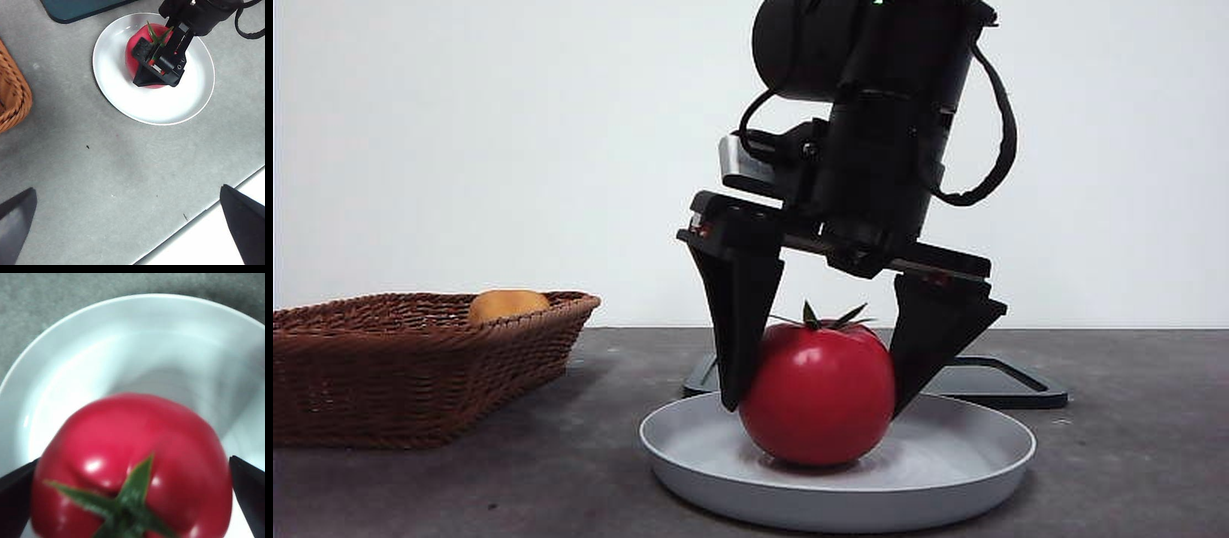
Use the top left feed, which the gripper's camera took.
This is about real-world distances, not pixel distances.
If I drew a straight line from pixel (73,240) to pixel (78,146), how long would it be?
About 4 in.
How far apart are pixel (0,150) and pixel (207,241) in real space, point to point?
About 11 in.
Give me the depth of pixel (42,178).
About 12 in.
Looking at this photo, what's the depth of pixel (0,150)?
About 12 in.
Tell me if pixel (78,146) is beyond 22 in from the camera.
Nope.
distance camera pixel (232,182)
About 14 in.
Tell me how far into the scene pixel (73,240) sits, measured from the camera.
About 12 in.
